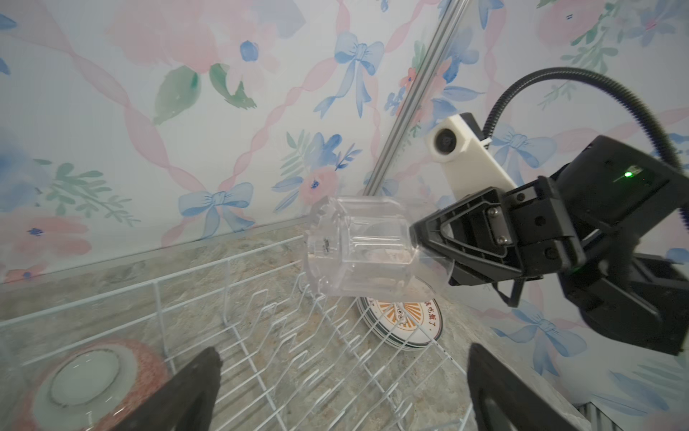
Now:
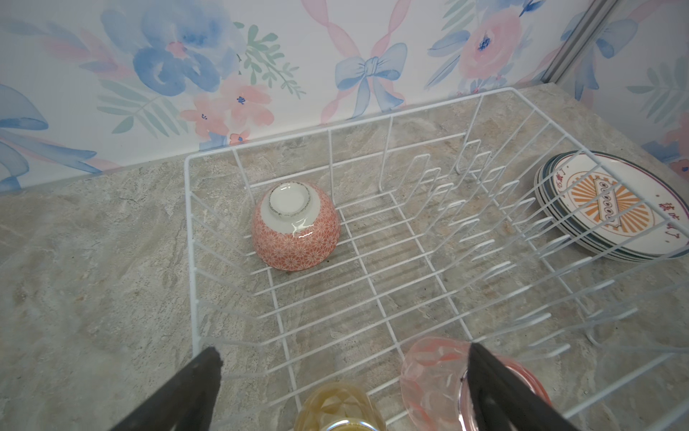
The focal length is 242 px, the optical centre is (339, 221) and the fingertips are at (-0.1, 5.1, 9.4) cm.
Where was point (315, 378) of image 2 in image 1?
out of view
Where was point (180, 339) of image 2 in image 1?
out of view
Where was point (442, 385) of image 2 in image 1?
out of view
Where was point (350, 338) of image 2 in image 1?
out of view
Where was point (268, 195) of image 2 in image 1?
[51, 379]
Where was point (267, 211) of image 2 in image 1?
[44, 406]
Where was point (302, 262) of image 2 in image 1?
out of view
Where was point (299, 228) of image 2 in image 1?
[97, 416]
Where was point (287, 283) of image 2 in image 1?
out of view
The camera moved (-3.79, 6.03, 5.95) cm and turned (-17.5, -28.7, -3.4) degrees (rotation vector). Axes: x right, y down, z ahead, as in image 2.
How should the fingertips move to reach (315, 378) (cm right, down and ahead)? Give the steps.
Same point in image 1: out of view, so can't triangulate
Depth ~ 25.8 cm
Right of the camera ~ -2.5 cm
Down from the camera ~ 15.7 cm
Offset = (right, down, depth) - fingertips = (-2.5, 15.7, 25.8) - (-0.1, 5.1, 9.4) = (-2.4, 10.6, 16.4) cm
Between the fingers? no
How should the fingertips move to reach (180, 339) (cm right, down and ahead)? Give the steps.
Same point in image 1: out of view, so can't triangulate
Depth ~ 27.2 cm
Right of the camera ~ -17.9 cm
Down from the camera ~ 12.4 cm
Offset = (right, down, depth) - fingertips = (-17.9, 12.4, 27.2) - (-0.1, 5.1, 9.4) = (-17.8, 7.3, 17.8) cm
Between the fingers? no
